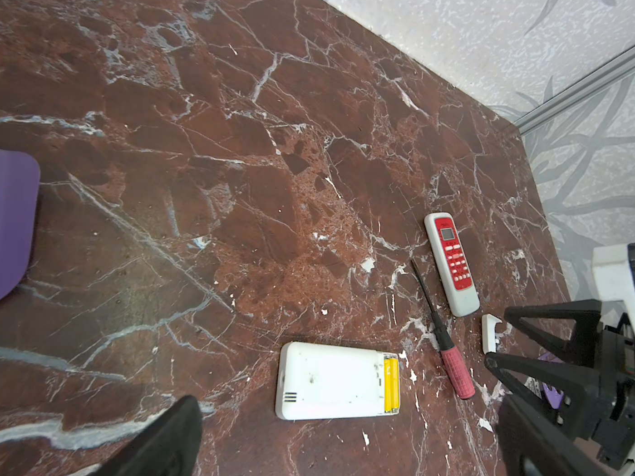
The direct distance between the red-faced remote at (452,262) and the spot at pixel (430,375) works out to 0.140 metres.
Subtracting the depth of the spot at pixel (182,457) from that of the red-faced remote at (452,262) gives 0.305 metres.
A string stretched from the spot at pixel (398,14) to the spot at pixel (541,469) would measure 0.605 metres.
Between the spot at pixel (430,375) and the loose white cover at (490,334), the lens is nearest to the spot at pixel (430,375).
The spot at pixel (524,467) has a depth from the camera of 0.072 metres.
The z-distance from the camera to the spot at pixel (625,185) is 0.579 metres.
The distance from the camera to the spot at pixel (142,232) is 0.240 metres.
